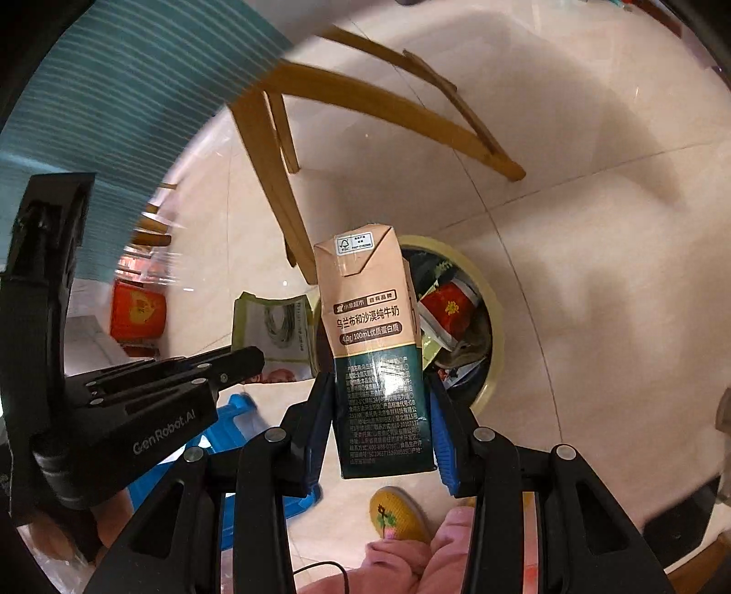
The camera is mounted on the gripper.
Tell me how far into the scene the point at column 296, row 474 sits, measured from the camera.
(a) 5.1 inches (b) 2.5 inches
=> (b) 2.5 inches
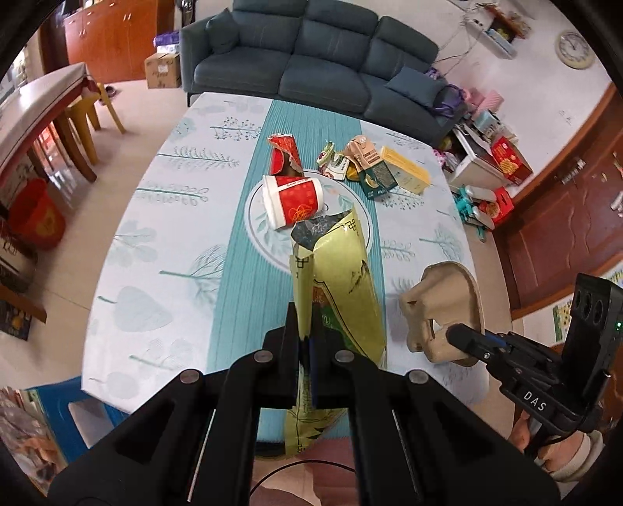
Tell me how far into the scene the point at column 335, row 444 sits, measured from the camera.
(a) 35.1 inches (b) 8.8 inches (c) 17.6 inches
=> (b) 8.8 inches
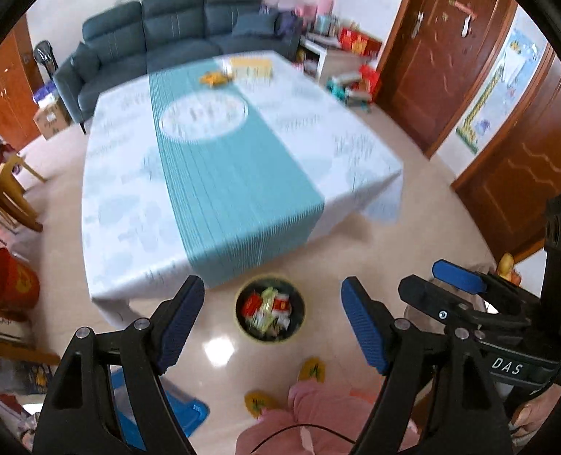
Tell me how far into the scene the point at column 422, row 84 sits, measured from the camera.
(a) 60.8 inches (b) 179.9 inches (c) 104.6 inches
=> (a) 60.8 inches
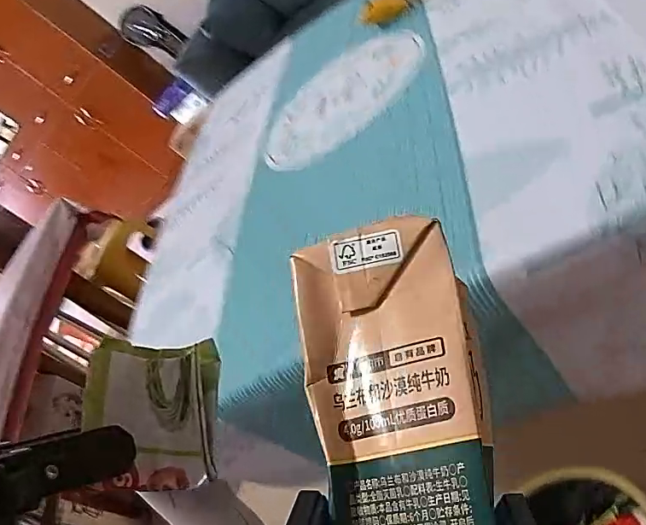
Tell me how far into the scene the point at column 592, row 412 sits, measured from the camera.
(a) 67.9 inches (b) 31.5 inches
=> (b) 31.5 inches
